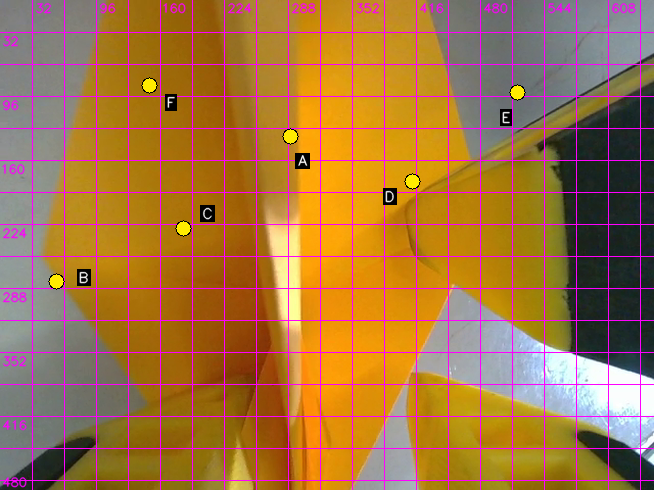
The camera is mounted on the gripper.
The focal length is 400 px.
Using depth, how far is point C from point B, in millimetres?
About 28 mm apart.
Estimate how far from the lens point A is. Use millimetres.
Roughly 101 mm.
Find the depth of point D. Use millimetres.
The camera is 118 mm from point D.
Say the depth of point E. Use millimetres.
It's 130 mm away.
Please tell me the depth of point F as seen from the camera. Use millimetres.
Estimated at 85 mm.
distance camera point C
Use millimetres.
Depth: 93 mm.
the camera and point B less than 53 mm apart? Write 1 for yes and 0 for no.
0
